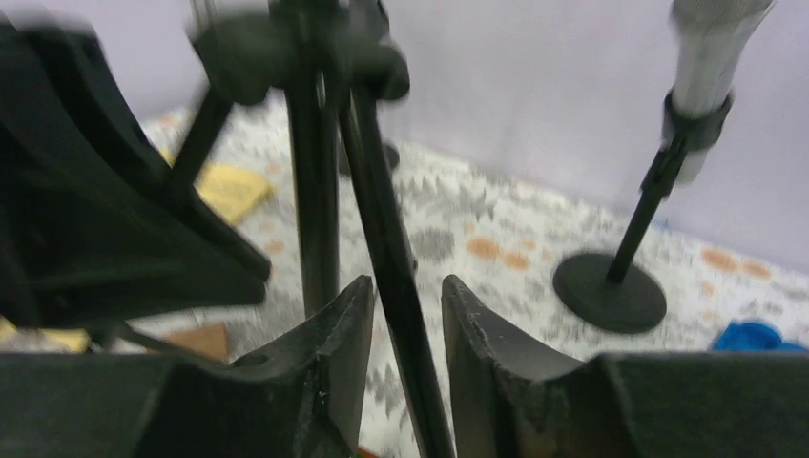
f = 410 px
Laterally, the silver microphone lies away from the gripper tips by 173 mm to the right.
The left/right gap between the gripper fingers and the small wooden block at (203, 339) measures 170 mm to the left.
Along where the gripper points, the separation between its tips and the small wooden block at (203, 339) is 70 mm.
The round-based holder at (622, 307) sits 405 mm from the camera.
Along the tool axis, the silver microphone sits beyond the tool tip by 156 mm.
Lining my fingers up with the round-based holder at (622, 307) takes a sideways move of 212 mm to the right.
